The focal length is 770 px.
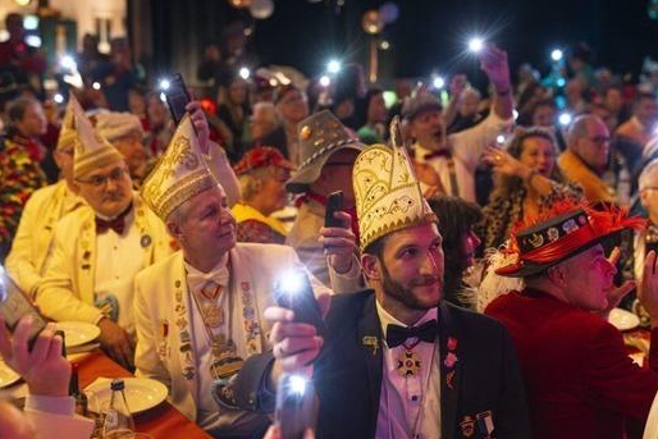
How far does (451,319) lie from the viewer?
2447mm

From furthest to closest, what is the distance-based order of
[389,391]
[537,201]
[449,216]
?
[537,201] > [449,216] > [389,391]

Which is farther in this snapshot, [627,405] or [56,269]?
[56,269]

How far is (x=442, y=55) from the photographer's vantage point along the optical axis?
17971mm

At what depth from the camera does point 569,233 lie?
2.73 metres

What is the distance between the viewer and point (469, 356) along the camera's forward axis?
2.39 meters

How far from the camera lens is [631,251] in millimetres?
4514

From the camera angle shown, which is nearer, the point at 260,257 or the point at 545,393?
the point at 545,393

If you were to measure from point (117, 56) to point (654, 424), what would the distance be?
10.5m

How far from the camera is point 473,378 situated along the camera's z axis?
237 centimetres

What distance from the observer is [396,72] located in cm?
1825

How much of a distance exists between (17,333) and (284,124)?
664 centimetres

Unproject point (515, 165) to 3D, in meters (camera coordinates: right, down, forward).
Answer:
(1.23, -0.35, 5.07)

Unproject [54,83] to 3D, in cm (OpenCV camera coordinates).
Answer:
(-574, -284, 1602)

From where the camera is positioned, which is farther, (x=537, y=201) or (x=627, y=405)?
(x=537, y=201)

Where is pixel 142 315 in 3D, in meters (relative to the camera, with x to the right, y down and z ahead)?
(-0.79, 0.41, 3.27)

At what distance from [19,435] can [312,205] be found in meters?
2.57

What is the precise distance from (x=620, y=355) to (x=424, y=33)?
1621cm

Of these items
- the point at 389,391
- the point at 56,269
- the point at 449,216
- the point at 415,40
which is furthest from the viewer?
the point at 415,40

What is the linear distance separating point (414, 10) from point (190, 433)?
1631 centimetres

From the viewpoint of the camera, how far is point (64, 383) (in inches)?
69.1

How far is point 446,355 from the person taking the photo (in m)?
2.40

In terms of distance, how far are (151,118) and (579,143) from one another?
5.20 meters
